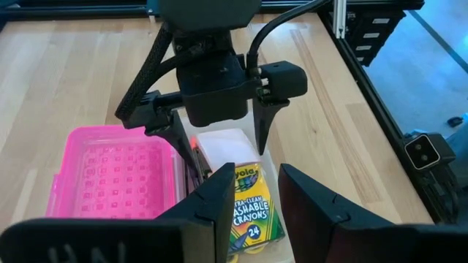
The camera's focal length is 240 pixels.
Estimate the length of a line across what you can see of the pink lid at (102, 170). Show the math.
True size ≈ 15.1 cm
Edges: (60, 170), (182, 172)
Size in the image = √((182 − 60)² + (172 − 170)²) = 122 px
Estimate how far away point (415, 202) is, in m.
0.35
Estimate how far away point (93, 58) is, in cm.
47.1
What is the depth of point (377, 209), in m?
0.34
